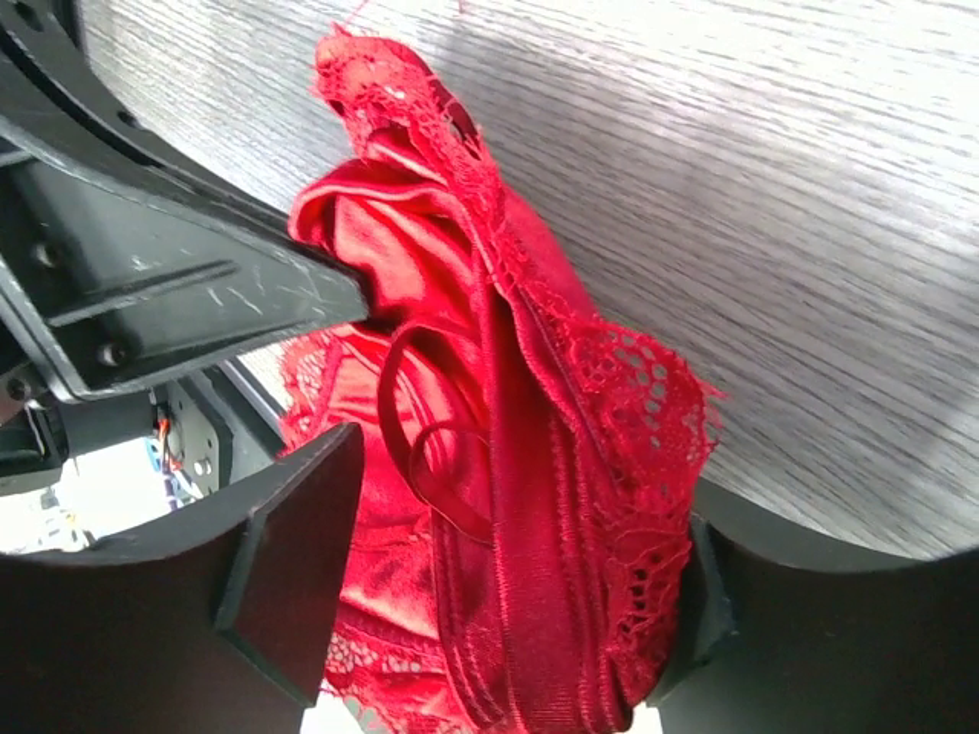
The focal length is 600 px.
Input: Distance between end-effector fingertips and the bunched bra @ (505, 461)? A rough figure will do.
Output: 2 inches
